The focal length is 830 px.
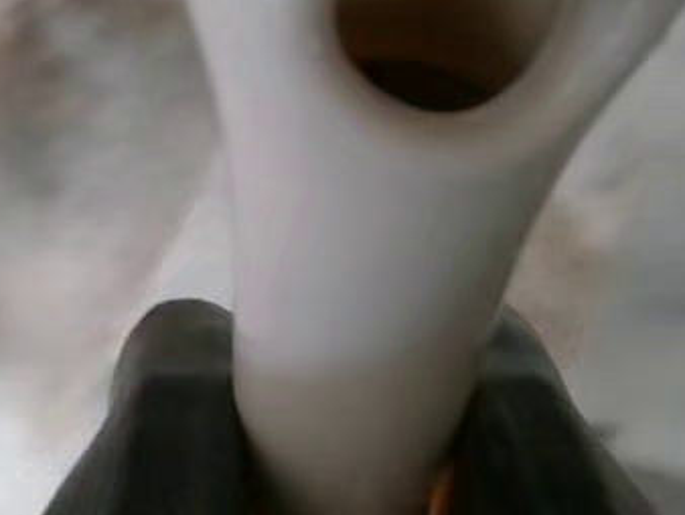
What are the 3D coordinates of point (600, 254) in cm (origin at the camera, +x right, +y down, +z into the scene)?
(19.9, -0.2, 66.3)

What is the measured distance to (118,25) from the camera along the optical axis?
0.695 m

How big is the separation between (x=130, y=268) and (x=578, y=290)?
36.6 centimetres

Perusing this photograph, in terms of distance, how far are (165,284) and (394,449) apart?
656mm

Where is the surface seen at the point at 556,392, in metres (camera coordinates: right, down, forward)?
(0.020, 0.013, 0.080)

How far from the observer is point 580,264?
0.662 m

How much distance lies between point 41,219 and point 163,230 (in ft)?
0.379

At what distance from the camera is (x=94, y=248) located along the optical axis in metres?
0.700

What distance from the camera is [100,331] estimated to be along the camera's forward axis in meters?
0.713

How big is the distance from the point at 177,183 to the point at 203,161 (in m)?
0.029

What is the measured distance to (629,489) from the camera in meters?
0.063

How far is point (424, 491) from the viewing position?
0.073m

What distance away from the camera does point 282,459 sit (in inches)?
2.88

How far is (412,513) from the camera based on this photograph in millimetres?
74

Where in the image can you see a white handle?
[392,126]
